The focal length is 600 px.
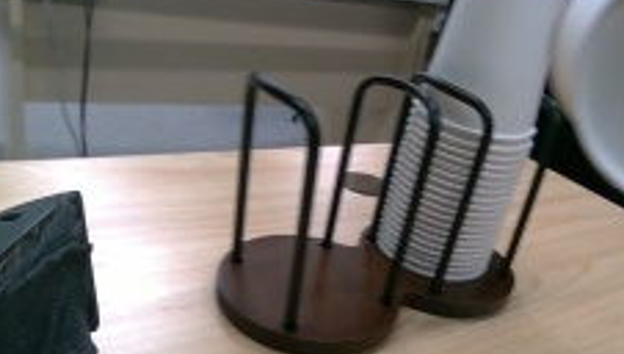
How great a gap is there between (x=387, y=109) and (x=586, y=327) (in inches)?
66.65

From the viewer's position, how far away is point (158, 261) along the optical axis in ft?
1.189

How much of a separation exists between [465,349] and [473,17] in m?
0.185

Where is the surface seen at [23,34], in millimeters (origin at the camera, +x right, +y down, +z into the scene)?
(-660, -325, 1404)

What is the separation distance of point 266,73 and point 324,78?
7.74 inches

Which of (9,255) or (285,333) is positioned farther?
(285,333)

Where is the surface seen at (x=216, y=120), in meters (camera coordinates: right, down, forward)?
(-0.408, -0.242, 2.617)

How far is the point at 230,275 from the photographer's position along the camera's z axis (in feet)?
1.114

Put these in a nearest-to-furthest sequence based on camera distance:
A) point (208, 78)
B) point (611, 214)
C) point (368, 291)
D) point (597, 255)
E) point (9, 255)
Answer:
point (9, 255)
point (368, 291)
point (597, 255)
point (611, 214)
point (208, 78)

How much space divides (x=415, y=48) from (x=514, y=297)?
5.328ft

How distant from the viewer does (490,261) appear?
391 mm

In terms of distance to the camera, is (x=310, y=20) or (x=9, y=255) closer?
(x=9, y=255)

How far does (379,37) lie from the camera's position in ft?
6.093

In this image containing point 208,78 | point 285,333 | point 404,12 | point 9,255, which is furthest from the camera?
point 404,12

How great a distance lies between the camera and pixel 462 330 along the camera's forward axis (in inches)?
13.75

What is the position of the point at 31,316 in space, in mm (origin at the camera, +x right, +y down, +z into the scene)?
(-34, 17, 73)

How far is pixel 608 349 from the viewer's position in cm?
35.6

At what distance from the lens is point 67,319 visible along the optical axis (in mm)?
81

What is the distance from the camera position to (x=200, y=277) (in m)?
0.354

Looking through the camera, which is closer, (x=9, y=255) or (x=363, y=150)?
(x=9, y=255)

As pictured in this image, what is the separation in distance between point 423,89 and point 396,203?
0.285 ft

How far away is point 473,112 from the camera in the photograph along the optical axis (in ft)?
1.098

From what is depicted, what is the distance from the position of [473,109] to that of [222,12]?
137.8 centimetres
